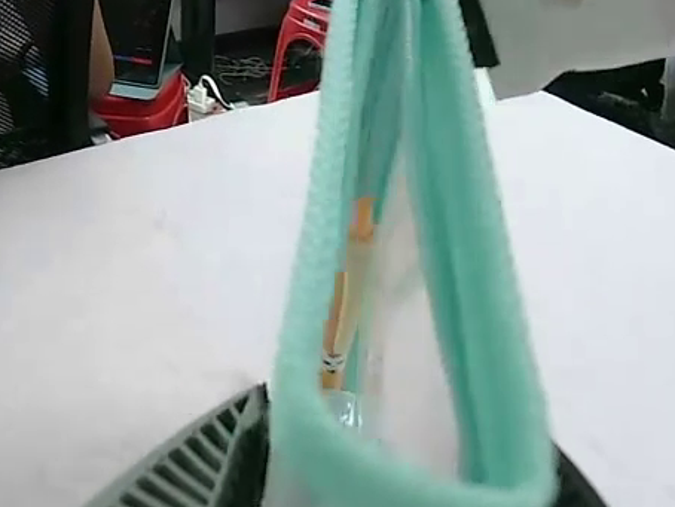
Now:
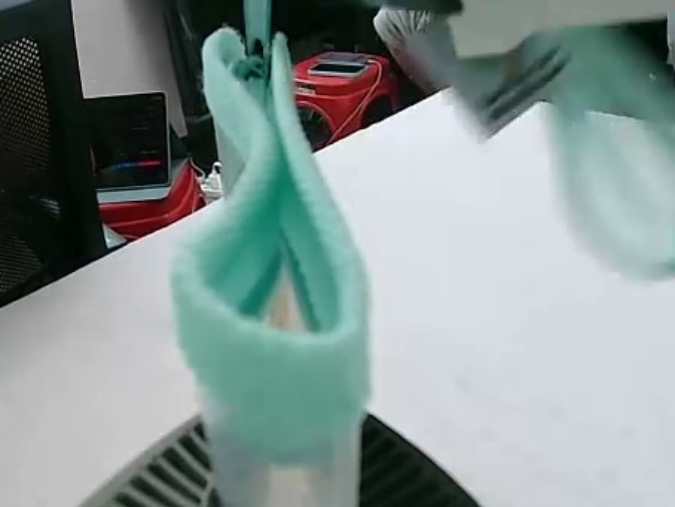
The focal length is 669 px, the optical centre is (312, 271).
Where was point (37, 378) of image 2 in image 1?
[13, 250]
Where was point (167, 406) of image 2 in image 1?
[133, 302]
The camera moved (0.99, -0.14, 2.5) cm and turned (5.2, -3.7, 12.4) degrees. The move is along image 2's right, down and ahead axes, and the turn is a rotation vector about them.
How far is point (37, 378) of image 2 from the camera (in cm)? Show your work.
Same point in image 1: (13, 250)
Lens distortion: small
Without the rotation = (13, 250) rotated by (-5.2, 3.7, -12.4) degrees = (71, 369)
Disparity in x = 71 - 37 = 34 px
Pixels from centre = 71 - 312 = -241 px
Depth = (focal length · move right - pixels from centre · move ahead) / disparity = (669 · 0.99 - (-241) · 2.5) / 34 = (662.31 - (-602.5)) / 34 = 1264.81 / 34 = 37.2 cm
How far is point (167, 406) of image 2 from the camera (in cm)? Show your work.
Same point in image 1: (133, 302)
Lens distortion: small
Without the rotation = (133, 302) rotated by (-5.2, 3.7, -12.4) degrees = (194, 395)
Disparity in x = 194 - 167 = 27 px
Pixels from centre = 194 - 312 = -118 px
Depth = (focal length · move right - pixels from centre · move ahead) / disparity = (669 · 0.99 - (-118) · 2.5) / 27 = (662.31 - (-295)) / 27 = 957.31 / 27 = 35.5 cm
